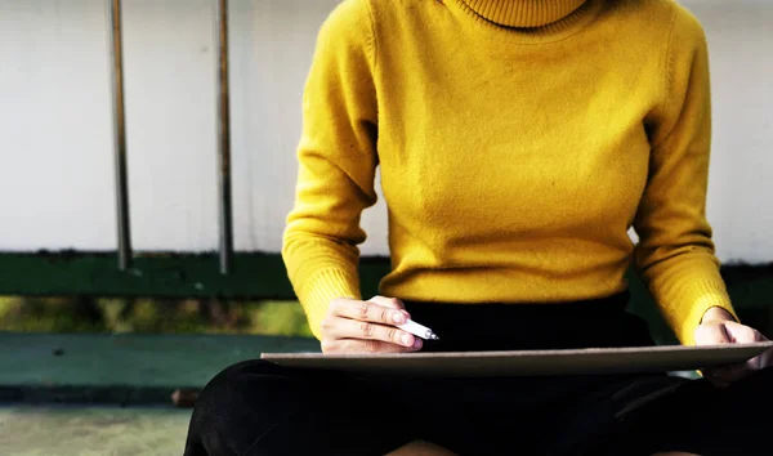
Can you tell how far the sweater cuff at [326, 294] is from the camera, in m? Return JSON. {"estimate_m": 1.58}
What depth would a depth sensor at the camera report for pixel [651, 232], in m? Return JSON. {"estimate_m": 1.75}
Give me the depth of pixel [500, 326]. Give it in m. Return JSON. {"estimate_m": 1.60}
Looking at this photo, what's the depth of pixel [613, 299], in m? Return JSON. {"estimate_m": 1.67}
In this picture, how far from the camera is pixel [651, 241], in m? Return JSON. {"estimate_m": 1.75}
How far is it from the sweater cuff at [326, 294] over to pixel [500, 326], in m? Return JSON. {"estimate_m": 0.19}
